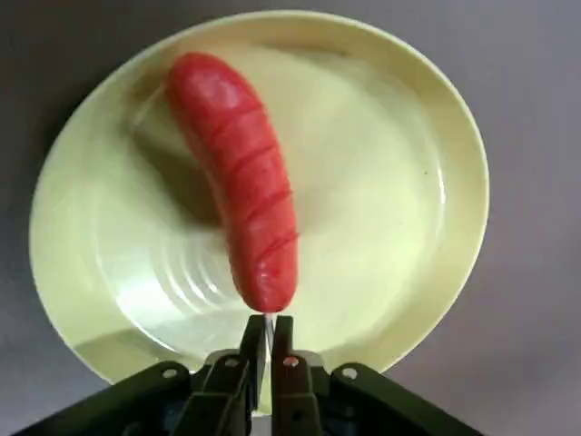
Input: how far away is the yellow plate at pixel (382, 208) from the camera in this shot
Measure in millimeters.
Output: 166 millimeters
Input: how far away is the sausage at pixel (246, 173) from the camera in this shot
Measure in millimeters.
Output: 113 millimeters
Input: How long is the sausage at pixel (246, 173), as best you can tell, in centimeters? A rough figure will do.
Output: 9 centimeters
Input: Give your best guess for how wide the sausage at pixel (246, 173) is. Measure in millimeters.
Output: 26 millimeters
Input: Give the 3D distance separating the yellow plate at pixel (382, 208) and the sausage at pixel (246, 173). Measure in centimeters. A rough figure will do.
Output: 8 centimeters
